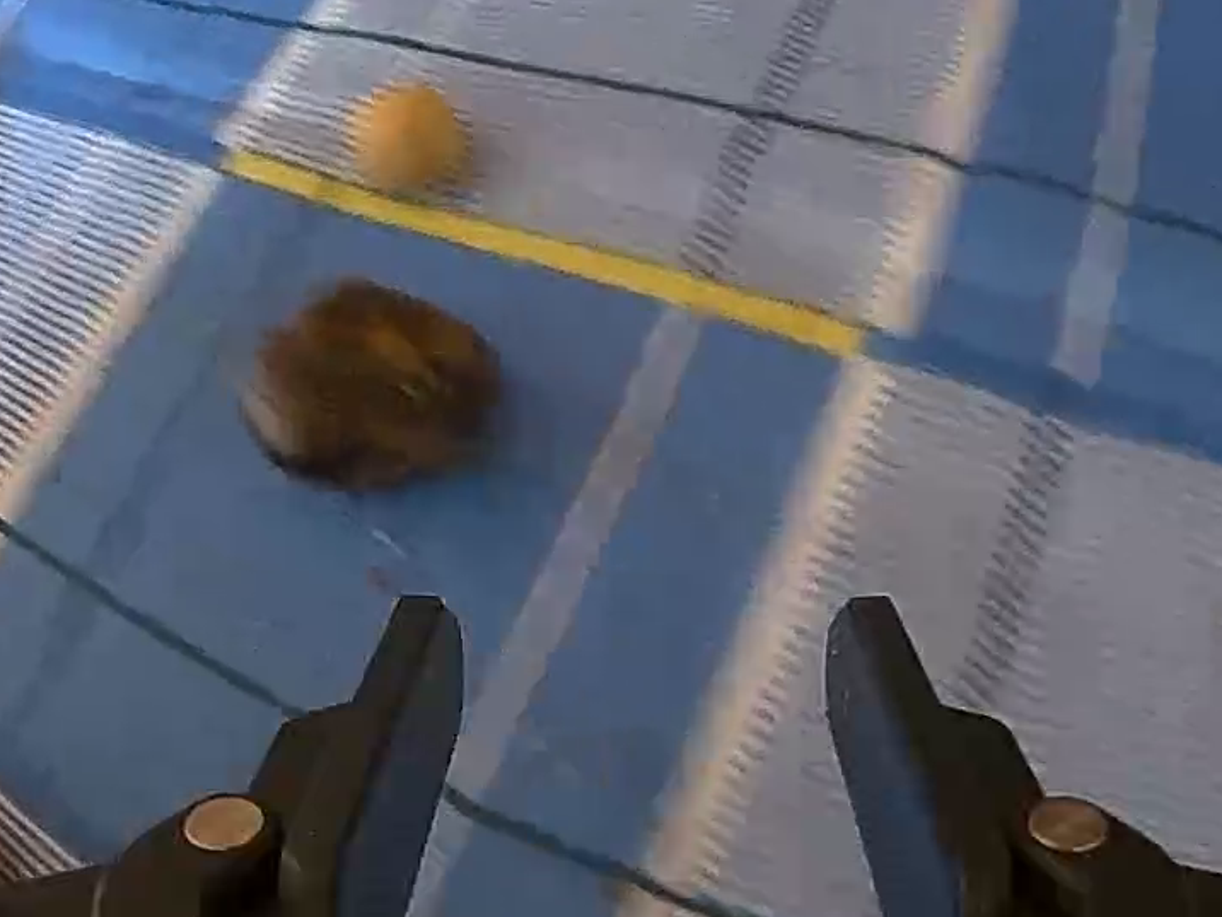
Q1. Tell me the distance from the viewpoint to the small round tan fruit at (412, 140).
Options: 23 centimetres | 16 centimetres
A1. 23 centimetres

